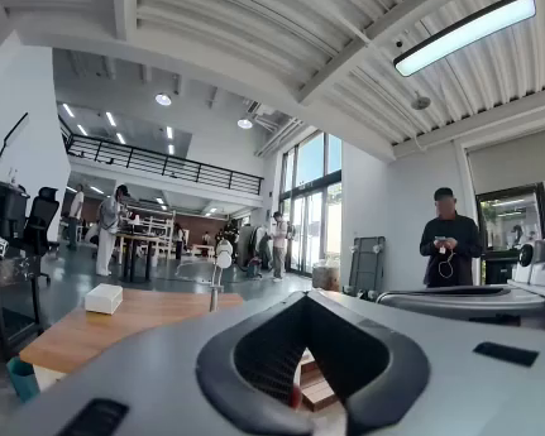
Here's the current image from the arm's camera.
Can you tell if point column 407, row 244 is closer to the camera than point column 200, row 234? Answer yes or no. yes
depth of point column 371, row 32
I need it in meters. Relative to the camera, point column 371, row 32 sits at a depth of 1.00 meters.
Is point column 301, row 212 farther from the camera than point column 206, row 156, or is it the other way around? Of point column 301, row 212 and point column 206, row 156, the more distant from the viewpoint is point column 206, row 156.
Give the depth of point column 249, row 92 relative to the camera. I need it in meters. In camera coordinates, point column 249, row 92 has a depth of 1.78 meters.
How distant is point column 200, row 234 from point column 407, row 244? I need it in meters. Point column 407, row 244 and point column 200, row 234 sit about 7.63 meters from each other.
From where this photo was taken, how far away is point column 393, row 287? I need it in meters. From the viewpoint of this photo, point column 393, row 287 is 2.57 meters away.
